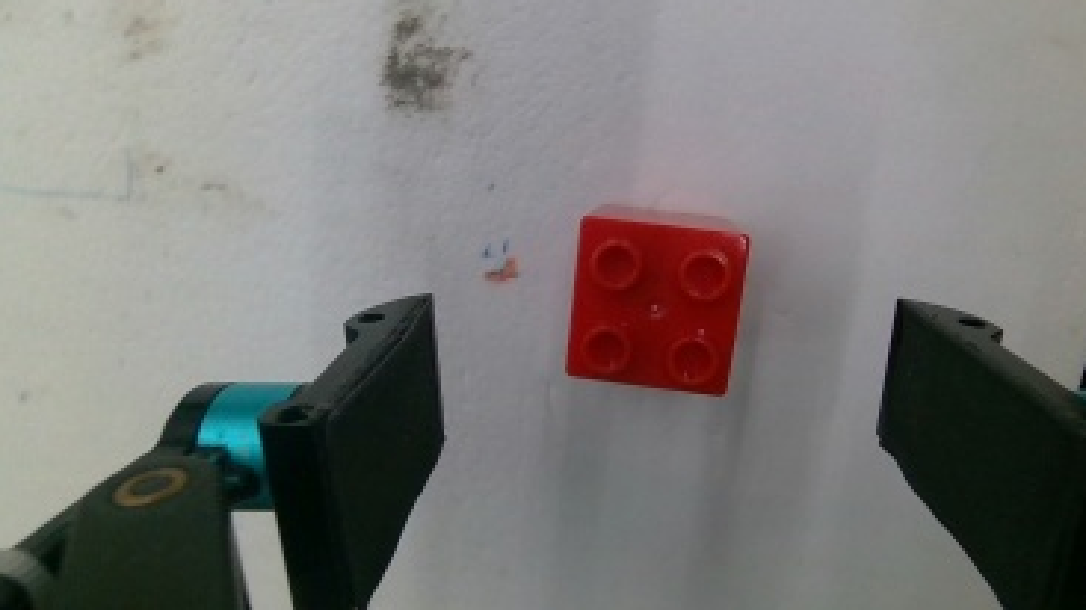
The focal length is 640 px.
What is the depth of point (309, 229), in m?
0.163
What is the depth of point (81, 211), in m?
0.170
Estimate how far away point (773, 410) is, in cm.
15.8
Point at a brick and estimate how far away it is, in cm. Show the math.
Position in the image: (652, 303)
Edge pixels: (574, 288), (738, 311)
Size in the image = √((738 - 574)² + (311 - 288)²) = 166 px
Physical size ≈ 3.1 cm
Depth = focal length · physical size / size in the image = 640 · 3.1 / 166 = 12.0 cm
